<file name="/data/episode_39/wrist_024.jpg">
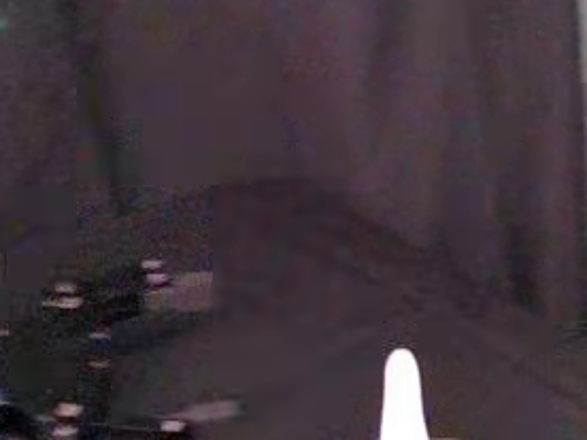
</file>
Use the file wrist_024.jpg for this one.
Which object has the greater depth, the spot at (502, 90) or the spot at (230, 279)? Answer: The spot at (502, 90).
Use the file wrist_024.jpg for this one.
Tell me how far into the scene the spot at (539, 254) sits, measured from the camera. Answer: 910 millimeters.
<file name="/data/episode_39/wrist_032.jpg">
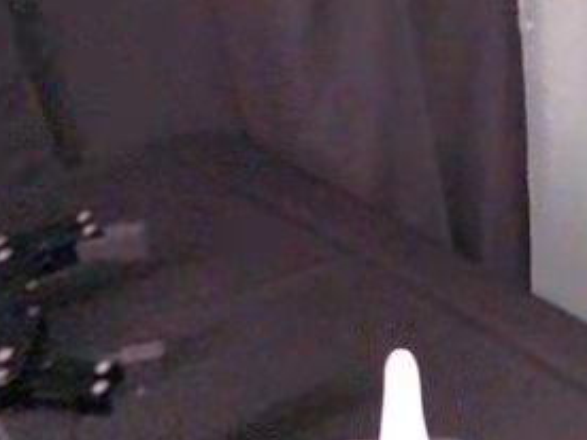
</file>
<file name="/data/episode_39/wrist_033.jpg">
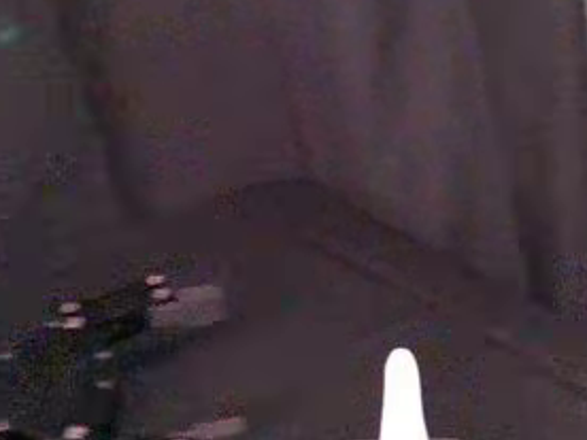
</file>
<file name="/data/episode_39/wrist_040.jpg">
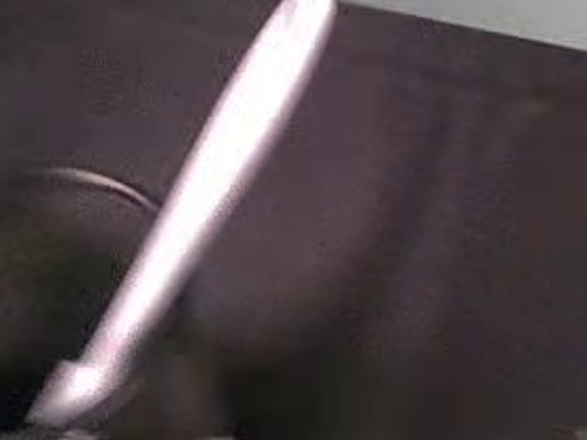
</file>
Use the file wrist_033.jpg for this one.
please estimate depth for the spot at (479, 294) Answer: 598 millimeters.
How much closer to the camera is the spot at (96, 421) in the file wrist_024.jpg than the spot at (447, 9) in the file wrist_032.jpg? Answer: 497 millimeters.
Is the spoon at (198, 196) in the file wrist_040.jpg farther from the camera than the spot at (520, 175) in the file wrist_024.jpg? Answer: No.
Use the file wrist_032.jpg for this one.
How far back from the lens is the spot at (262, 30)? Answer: 868 millimeters.
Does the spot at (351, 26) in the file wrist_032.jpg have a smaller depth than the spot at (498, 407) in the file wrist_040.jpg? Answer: No.
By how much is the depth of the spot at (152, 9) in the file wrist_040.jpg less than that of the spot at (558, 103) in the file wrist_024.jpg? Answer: 362 millimeters.
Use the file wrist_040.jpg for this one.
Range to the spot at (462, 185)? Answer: 368 millimeters.
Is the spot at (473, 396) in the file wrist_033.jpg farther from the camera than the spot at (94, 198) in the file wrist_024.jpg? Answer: No.
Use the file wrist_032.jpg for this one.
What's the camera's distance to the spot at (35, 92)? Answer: 827 millimeters.
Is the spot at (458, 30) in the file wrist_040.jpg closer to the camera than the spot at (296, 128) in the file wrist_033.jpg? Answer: Yes.
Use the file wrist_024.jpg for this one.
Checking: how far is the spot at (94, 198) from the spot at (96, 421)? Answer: 513 millimeters.
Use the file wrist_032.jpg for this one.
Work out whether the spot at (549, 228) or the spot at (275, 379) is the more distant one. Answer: The spot at (549, 228).
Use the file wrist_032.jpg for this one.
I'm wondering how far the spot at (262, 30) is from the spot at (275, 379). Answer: 460 millimeters.
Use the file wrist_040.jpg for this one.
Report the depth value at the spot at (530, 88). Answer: 393 millimeters.
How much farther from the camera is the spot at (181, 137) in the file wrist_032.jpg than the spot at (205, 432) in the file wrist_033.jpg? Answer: 548 millimeters.
